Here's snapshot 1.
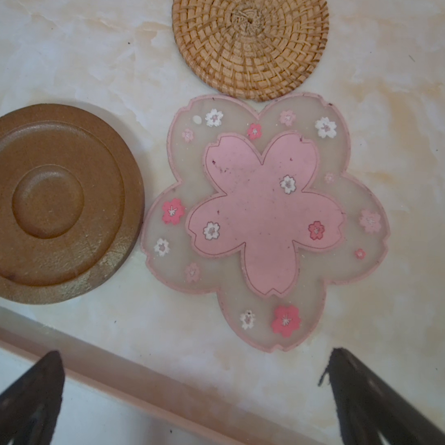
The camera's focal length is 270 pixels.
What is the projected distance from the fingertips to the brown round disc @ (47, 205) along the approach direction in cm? 8.5 cm
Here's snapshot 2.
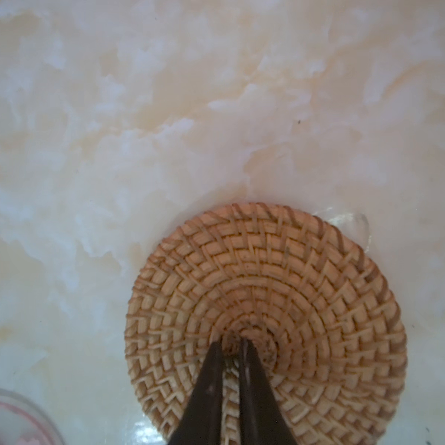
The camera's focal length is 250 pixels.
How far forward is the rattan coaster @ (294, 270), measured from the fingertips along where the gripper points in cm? 1.2 cm
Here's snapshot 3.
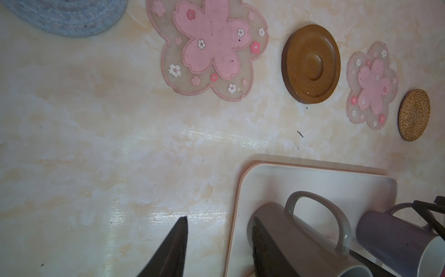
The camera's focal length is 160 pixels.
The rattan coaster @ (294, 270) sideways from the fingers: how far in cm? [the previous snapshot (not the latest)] 2.4 cm to the right
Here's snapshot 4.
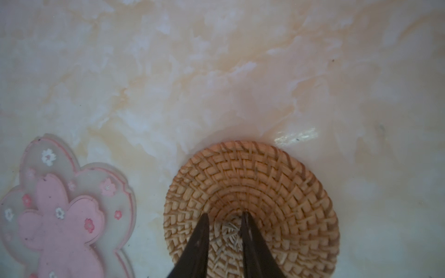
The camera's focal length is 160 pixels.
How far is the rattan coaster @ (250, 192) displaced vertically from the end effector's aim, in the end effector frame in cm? 1.8 cm up
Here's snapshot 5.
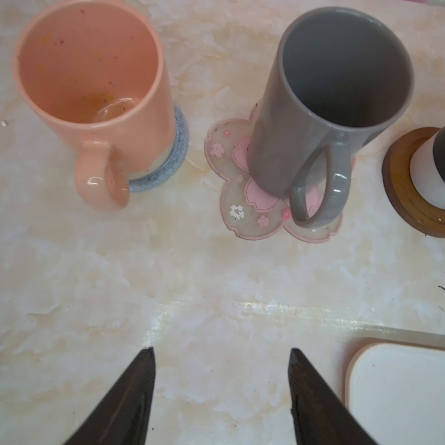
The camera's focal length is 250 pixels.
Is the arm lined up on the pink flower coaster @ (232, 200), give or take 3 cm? Yes
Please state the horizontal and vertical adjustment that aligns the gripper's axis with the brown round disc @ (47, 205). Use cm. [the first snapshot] 8.9 cm to the left; 1.9 cm up
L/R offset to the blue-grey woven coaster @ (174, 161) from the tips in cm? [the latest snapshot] 4.5 cm to the left
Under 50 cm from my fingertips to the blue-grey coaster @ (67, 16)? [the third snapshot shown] Yes
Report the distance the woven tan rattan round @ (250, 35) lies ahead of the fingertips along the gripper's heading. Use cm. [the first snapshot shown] 15.6 cm
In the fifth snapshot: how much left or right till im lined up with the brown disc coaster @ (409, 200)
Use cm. 18.3 cm to the right
